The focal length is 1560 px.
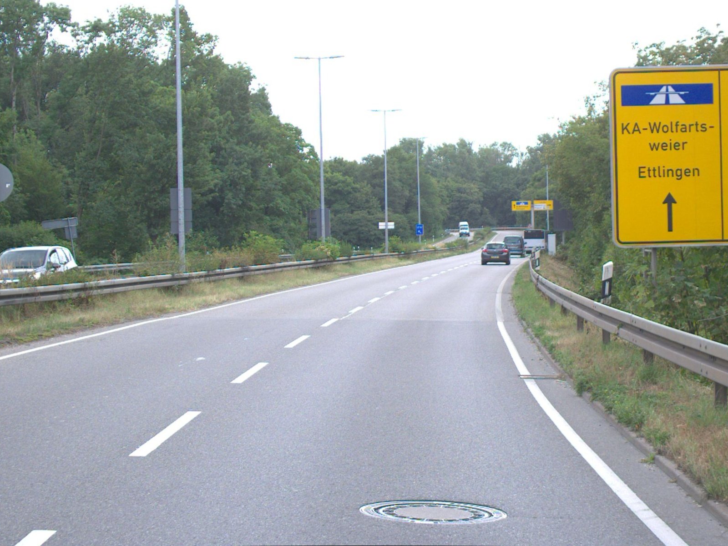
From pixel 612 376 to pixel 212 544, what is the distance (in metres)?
8.93

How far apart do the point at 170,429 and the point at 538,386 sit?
19.8ft

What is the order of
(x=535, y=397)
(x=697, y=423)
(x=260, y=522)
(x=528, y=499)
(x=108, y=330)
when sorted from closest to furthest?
(x=260, y=522)
(x=528, y=499)
(x=697, y=423)
(x=535, y=397)
(x=108, y=330)

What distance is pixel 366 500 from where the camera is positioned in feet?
31.3

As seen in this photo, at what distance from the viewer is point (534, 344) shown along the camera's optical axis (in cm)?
2525

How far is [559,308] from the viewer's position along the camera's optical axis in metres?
32.2

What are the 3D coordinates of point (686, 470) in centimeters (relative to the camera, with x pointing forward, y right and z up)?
(1065, 220, -134)

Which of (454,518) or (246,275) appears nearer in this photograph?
(454,518)

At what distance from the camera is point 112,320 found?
2826 cm

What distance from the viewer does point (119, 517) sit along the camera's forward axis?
29.4ft

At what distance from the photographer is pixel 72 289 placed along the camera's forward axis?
102 feet

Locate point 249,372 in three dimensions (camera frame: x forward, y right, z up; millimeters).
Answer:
(18915, -1395, -1201)

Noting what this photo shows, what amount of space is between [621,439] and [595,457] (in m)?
1.06

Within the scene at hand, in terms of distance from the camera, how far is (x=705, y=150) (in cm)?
1971

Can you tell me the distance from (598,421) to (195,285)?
29.1 metres

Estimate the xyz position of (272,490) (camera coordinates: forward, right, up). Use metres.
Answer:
(9.94, -0.58, -1.38)

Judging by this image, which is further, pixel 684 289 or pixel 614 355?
pixel 684 289

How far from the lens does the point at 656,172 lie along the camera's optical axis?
19.8 m

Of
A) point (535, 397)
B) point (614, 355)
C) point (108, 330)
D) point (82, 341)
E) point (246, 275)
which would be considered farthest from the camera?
point (246, 275)

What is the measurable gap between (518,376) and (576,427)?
5347 millimetres

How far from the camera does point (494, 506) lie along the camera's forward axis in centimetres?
956

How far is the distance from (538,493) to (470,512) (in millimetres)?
924

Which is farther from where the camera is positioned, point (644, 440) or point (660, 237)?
point (660, 237)
